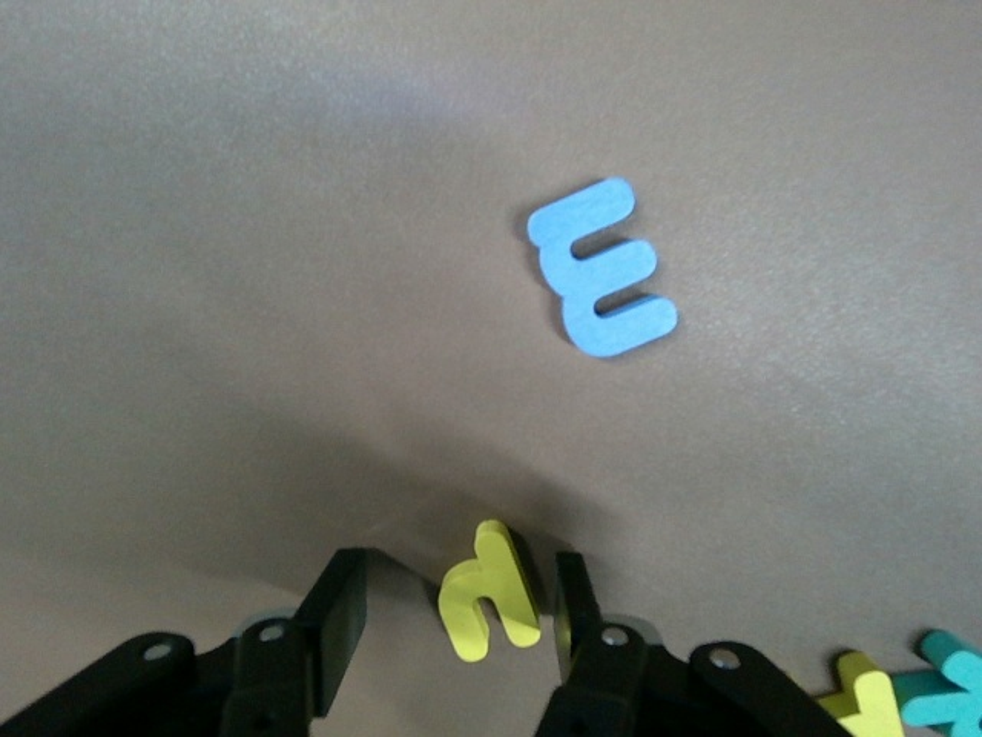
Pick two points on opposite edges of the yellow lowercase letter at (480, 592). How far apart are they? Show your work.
Real size ≈ 2.3 cm
Edges: (441, 607), (524, 577)
Apparent size = sqrt((524 - 441)^2 + (607 - 577)^2) = 88 px
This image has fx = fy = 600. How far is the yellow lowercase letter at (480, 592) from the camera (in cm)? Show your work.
Distance = focal length * real size / apparent size = 600 * 2.3 / 88 = 15.7 cm
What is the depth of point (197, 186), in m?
0.136
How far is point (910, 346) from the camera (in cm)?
14.0
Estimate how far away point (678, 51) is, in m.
0.127
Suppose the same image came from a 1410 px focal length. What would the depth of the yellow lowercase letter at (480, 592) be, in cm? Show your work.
Distance = focal length * real size / apparent size = 1410 * 2.3 / 88 = 36.9 cm
